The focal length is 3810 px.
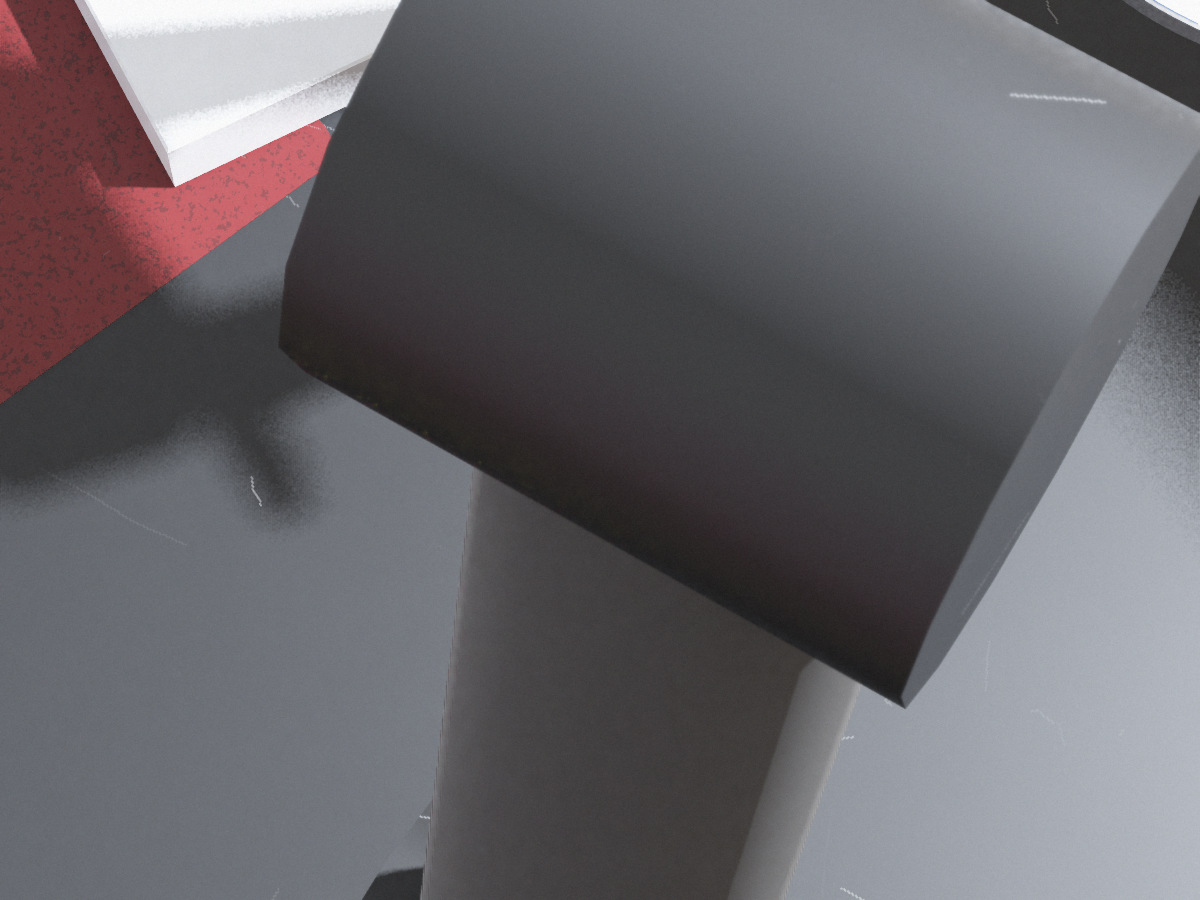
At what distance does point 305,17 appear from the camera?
103.2 cm

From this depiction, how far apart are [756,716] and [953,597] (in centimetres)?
8.9

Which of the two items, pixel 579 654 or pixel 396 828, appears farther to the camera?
pixel 396 828

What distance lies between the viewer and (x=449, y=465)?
1.013 meters

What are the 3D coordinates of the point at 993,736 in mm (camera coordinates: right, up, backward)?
(102, -74, -988)

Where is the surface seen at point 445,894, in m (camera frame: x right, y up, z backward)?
(-0.028, -0.079, -0.679)

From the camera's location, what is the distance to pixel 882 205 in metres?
0.460

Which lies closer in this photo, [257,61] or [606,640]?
[606,640]

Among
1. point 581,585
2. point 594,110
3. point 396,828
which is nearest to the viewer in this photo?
point 594,110

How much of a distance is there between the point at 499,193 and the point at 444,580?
539 millimetres

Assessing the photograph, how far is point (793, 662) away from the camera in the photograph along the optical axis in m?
0.547

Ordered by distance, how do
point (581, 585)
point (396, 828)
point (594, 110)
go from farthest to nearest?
point (396, 828) → point (581, 585) → point (594, 110)

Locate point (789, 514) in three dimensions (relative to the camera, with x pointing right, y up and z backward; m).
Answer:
(0.023, -0.008, -0.468)

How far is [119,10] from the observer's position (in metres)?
1.032

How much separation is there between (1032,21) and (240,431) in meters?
0.249

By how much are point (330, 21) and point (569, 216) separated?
1.892 feet

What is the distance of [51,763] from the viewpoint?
0.983 metres

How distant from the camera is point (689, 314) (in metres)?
0.463

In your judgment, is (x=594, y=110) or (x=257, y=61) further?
(x=257, y=61)

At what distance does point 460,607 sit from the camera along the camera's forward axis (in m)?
0.602

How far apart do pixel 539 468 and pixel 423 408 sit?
17 millimetres

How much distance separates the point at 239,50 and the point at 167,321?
7.6cm

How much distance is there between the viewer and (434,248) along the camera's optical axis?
0.472 metres
